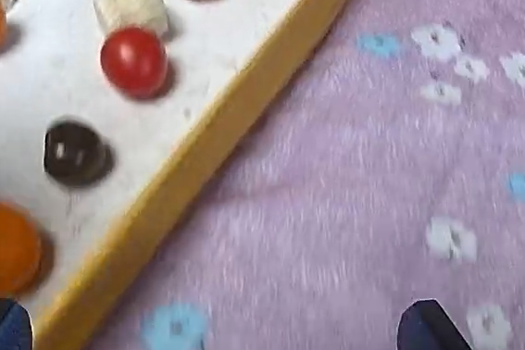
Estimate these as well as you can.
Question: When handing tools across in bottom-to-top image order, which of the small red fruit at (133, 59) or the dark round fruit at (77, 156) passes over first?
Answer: The dark round fruit.

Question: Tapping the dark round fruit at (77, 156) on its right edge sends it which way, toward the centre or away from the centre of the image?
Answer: Away from the centre.

